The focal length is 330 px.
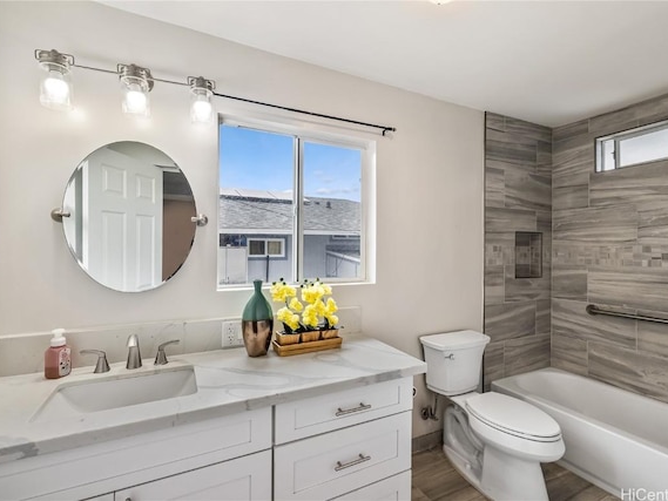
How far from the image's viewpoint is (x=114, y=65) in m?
1.41

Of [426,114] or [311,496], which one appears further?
[426,114]

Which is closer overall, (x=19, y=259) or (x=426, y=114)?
(x=19, y=259)

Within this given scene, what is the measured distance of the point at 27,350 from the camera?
127 cm

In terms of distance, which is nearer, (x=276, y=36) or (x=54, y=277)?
(x=54, y=277)

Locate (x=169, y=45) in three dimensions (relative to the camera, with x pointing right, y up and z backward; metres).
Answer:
(-0.74, 0.92, -1.51)

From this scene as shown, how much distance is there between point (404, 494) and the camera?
1381 mm

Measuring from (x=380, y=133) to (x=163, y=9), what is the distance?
1.19 meters

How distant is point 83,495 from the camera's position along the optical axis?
36.1 inches

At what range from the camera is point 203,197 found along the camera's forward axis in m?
1.57

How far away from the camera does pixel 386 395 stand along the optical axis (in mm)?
1347

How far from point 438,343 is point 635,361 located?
1425 mm

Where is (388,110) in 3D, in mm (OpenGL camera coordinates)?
(330, 850, -2012)

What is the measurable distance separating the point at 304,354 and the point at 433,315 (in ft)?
3.32

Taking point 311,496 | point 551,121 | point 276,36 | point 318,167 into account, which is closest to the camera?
point 311,496

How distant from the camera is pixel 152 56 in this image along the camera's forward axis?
148 centimetres

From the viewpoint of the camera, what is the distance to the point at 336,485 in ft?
4.07

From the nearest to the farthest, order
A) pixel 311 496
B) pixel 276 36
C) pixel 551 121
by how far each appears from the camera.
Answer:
pixel 311 496
pixel 276 36
pixel 551 121

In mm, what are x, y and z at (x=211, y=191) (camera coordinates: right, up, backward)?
(-578, 278, -1589)

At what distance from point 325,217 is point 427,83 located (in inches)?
40.1

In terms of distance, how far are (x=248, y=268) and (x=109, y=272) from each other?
0.60m

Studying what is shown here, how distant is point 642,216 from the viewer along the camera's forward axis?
2.16 m

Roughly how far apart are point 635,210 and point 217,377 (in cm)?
275
